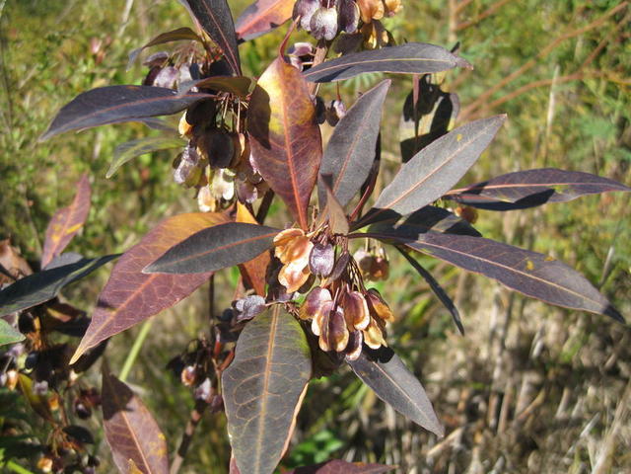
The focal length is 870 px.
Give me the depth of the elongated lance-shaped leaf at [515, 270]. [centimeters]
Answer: 29.5 cm
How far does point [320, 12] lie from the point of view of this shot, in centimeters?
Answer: 31.2 cm
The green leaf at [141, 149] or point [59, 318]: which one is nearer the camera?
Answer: the green leaf at [141, 149]
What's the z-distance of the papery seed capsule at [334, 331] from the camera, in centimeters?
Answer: 29.9 cm
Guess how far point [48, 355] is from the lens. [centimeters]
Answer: 40.3 cm
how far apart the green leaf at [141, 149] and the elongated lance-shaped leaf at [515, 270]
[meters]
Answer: 0.150 m
